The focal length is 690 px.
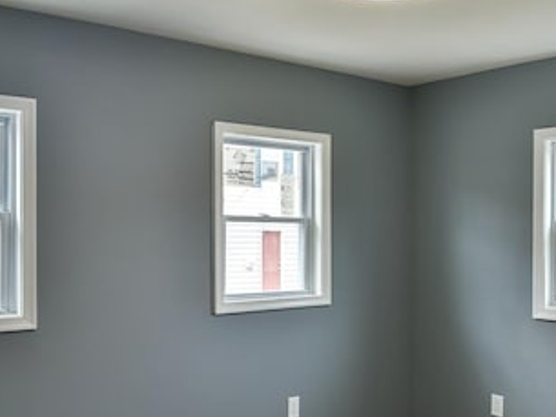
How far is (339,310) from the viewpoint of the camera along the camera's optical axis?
14.7 feet

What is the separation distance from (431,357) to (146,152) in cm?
247

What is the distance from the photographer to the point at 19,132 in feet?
10.5

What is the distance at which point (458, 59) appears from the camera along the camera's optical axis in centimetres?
415

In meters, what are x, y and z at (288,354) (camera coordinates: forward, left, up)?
(4.18, -0.07, -0.89)

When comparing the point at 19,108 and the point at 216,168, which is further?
the point at 216,168

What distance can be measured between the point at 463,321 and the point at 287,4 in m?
2.49

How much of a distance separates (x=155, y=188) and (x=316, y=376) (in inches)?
63.4

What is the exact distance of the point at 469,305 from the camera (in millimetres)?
4517

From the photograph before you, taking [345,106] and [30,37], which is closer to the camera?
[30,37]

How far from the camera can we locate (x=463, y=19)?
3.35 meters

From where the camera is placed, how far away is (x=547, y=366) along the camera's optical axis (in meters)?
4.06

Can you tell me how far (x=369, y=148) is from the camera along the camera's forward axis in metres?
4.65

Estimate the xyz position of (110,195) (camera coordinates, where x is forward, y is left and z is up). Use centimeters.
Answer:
(349, 85, 6)

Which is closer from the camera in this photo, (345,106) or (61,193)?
(61,193)

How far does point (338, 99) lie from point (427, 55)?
0.68m

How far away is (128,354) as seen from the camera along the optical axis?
3.53 m

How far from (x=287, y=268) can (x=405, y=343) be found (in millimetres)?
1148

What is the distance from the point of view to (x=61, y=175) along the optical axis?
333 cm

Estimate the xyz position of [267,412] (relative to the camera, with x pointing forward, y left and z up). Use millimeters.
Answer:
(4062, 65, -1208)

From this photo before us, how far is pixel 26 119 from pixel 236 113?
122 centimetres
